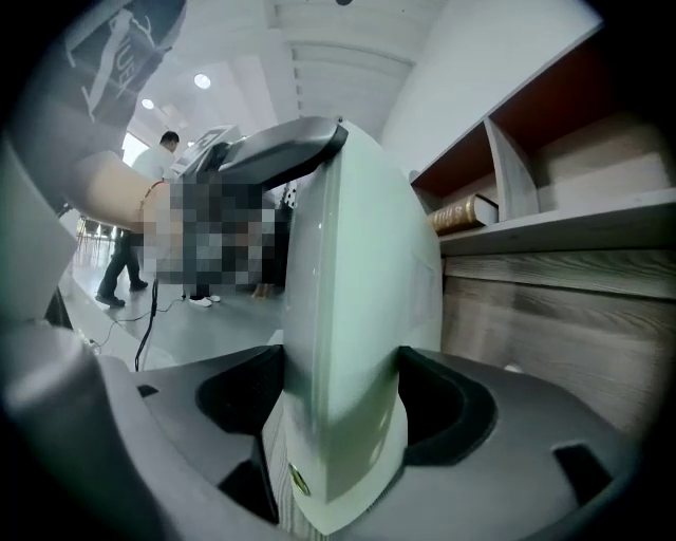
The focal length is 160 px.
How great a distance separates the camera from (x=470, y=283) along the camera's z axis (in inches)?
12.28

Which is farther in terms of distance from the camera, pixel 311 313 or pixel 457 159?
pixel 457 159

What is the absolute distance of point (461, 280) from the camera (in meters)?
0.34

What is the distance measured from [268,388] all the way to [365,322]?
0.06m

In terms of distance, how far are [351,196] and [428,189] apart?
1.678 feet

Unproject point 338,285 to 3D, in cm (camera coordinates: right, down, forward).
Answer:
(0.0, 0.6, 6.2)

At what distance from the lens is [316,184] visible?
7.3 centimetres

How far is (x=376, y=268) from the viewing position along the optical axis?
0.257 feet

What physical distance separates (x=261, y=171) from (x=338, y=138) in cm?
4.4

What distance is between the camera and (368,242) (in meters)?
0.07

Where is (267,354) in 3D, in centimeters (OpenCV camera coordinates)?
(-3.4, 4.0, 6.8)

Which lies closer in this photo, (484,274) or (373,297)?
(373,297)

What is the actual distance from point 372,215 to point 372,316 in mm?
51

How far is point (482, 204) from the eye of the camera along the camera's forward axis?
0.17 m

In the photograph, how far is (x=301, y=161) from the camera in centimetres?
6.7

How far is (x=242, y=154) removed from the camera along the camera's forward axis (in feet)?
0.23

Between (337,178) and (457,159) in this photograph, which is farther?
(457,159)

